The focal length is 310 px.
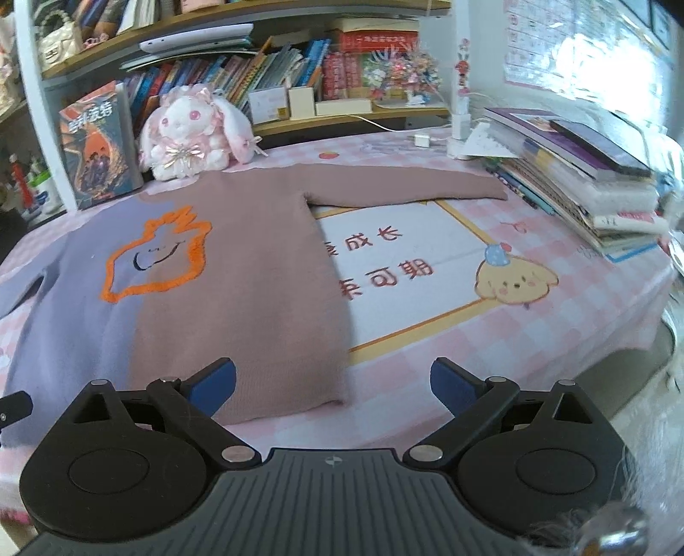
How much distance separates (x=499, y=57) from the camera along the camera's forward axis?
33.71 inches

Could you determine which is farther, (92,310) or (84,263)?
(84,263)

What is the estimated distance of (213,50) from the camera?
0.484 meters

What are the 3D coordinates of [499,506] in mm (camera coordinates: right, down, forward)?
(28, 37, 38)

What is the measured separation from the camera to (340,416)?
0.194 meters

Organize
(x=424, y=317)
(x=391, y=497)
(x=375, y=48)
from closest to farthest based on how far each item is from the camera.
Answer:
(x=391, y=497) < (x=424, y=317) < (x=375, y=48)

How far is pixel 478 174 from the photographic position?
0.466 m

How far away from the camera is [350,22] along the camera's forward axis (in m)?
0.541

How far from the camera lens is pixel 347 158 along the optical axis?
1.752 ft

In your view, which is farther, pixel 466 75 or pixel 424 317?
pixel 466 75

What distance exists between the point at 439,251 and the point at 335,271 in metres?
0.110

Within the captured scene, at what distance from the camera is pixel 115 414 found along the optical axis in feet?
0.206

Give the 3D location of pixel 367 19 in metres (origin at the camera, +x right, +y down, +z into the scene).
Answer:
(0.084, -0.612, 0.543)

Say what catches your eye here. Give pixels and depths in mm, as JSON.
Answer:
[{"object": "sweater", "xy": [239, 274], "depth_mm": 298}]

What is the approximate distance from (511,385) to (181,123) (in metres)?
0.592

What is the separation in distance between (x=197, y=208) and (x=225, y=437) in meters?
0.422

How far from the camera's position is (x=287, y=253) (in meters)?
0.318

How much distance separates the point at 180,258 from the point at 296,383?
0.211 metres
